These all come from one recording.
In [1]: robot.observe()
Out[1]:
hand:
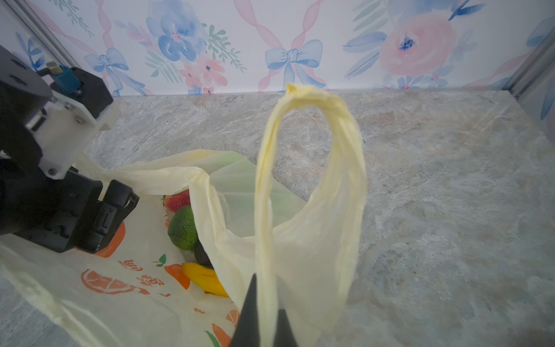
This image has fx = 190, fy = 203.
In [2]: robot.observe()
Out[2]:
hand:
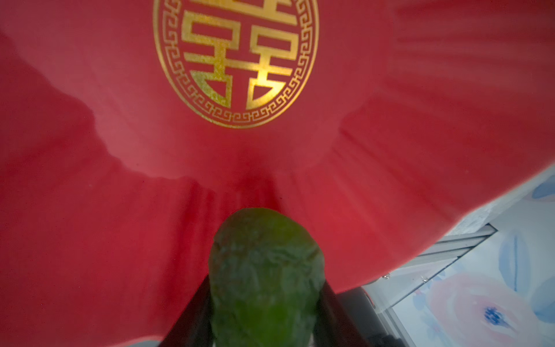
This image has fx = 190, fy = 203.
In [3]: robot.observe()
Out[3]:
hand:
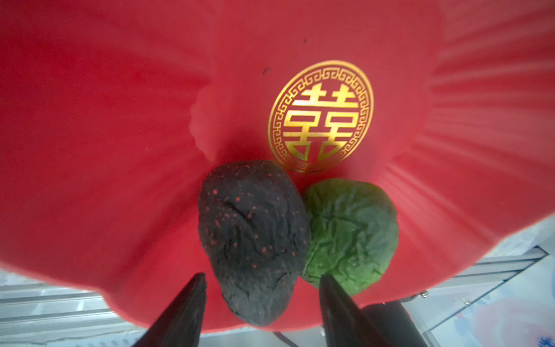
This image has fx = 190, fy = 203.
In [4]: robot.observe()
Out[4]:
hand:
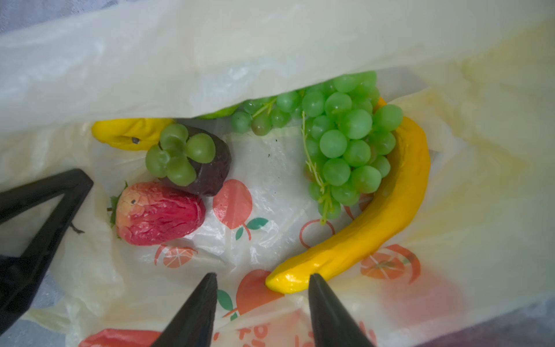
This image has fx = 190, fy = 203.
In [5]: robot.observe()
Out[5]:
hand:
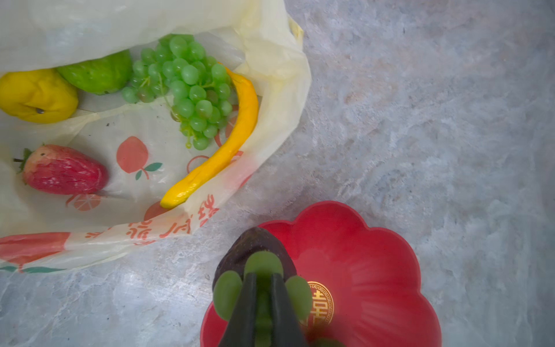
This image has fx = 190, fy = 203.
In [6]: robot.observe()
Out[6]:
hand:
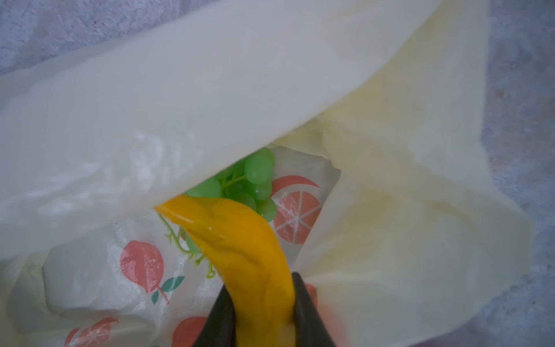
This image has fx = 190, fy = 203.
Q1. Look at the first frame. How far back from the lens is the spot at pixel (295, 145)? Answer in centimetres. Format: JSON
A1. {"answer_cm": 43.8}

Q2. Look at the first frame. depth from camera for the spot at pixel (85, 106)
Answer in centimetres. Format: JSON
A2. {"answer_cm": 16.3}

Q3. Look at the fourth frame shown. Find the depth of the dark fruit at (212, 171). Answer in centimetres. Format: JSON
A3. {"answer_cm": 14.9}

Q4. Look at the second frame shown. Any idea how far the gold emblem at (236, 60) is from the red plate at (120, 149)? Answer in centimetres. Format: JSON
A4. {"answer_cm": 6.2}

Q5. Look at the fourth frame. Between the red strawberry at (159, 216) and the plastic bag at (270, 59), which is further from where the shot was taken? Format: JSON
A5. {"answer": "red strawberry"}

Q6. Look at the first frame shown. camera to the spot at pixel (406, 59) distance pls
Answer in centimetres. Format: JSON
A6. {"answer_cm": 44.8}

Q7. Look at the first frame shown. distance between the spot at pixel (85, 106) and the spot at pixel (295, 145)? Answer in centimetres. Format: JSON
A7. {"answer_cm": 35.1}

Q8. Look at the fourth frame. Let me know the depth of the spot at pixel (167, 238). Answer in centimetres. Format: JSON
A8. {"answer_cm": 16.1}

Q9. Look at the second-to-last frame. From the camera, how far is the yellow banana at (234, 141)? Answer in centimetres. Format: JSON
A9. {"answer_cm": 23.6}

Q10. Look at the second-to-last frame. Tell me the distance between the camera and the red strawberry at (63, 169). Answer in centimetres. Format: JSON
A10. {"answer_cm": 20.8}

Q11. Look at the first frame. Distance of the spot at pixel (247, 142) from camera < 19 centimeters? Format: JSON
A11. {"answer": false}

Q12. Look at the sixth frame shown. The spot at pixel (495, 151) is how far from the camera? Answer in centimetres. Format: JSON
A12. {"answer_cm": 17.3}

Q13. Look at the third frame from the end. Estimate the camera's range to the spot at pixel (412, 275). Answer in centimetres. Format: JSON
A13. {"answer_cm": 12.8}

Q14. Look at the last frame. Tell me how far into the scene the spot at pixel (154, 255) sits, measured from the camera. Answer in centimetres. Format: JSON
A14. {"answer_cm": 16.7}

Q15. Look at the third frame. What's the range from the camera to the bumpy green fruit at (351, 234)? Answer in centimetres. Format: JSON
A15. {"answer_cm": 9.3}

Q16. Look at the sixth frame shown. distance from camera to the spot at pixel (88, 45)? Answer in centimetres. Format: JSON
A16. {"answer_cm": 14.8}

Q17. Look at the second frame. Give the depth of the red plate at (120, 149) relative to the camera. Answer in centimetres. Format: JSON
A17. {"answer_cm": 8.6}

